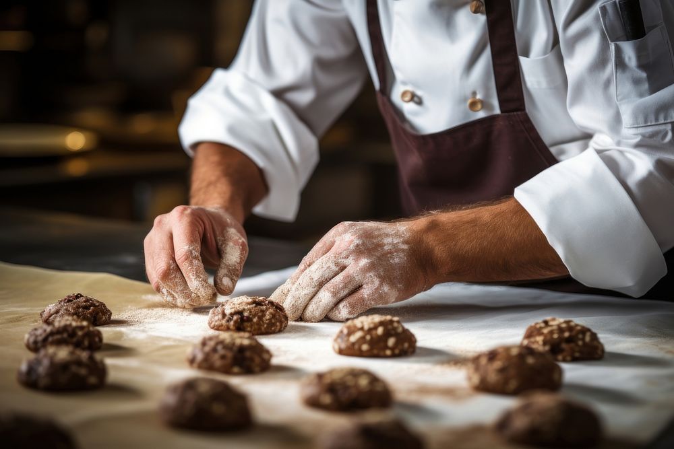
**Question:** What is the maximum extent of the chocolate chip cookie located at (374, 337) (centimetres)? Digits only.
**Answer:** 7.8

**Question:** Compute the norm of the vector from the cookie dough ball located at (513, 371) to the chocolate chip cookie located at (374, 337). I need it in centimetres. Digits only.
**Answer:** 15.3

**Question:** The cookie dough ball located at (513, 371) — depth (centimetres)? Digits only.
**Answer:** 99.4

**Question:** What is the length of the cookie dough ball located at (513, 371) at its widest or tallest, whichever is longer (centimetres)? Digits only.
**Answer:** 8.2

